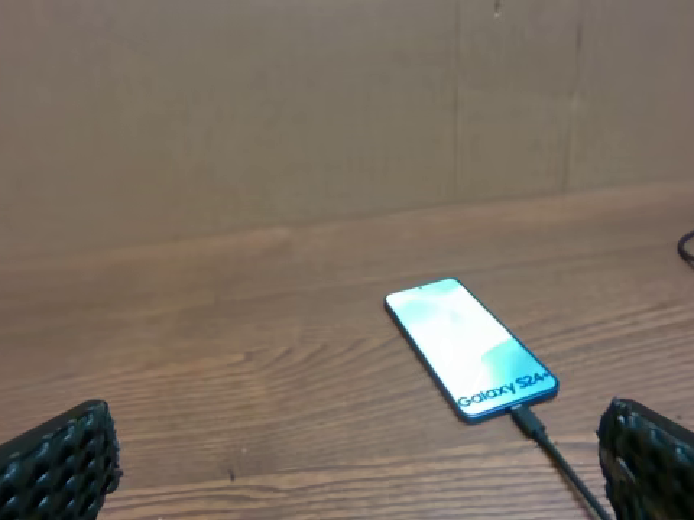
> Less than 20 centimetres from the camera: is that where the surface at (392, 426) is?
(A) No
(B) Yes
A
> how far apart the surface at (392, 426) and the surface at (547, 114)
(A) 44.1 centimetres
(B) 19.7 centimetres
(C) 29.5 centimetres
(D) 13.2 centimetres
A
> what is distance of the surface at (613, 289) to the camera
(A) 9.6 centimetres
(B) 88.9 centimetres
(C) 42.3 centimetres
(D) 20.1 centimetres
C
